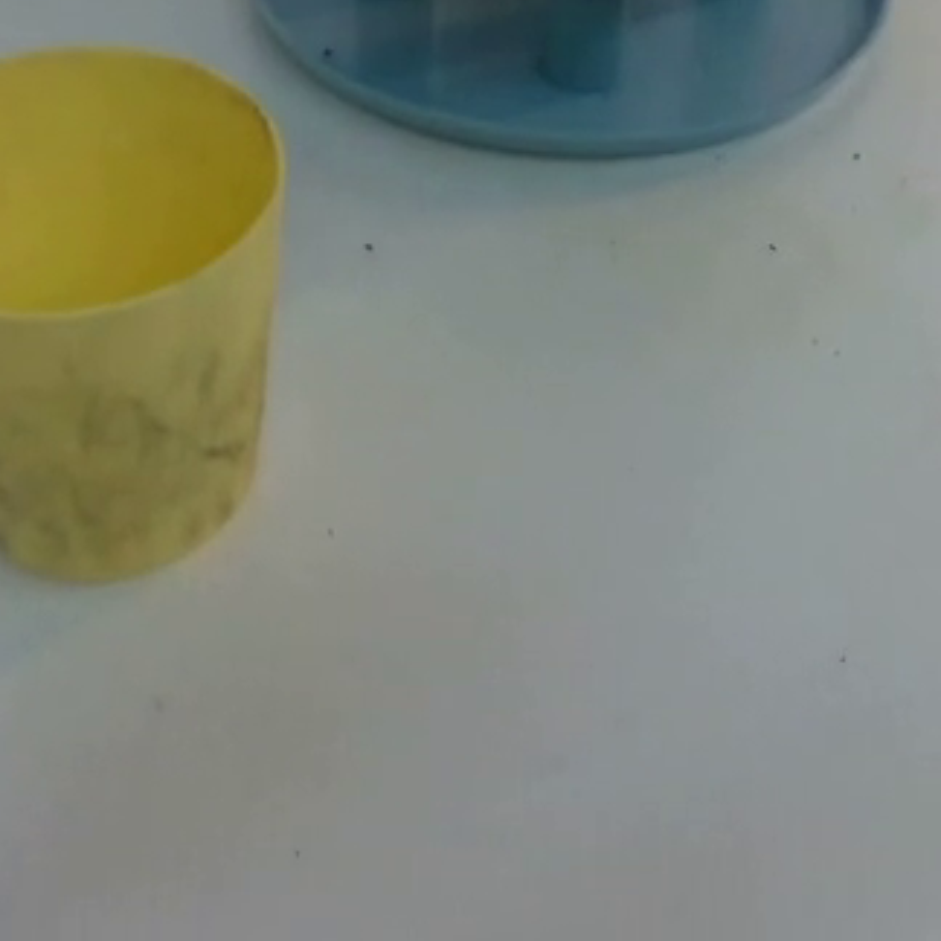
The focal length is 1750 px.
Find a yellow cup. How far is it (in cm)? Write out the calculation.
Pixel: (62, 216)
Opposite edges: (63, 50), (63, 576)
Size in pixels = 576 - 50 = 526 px
Actual size ≈ 10.0 cm
Distance from the camera = focal length · actual size / size in pixels = 1750 · 10.0 / 526 = 33.3 cm
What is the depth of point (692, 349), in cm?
39.8
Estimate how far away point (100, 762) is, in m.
0.313
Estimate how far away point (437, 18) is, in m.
0.493
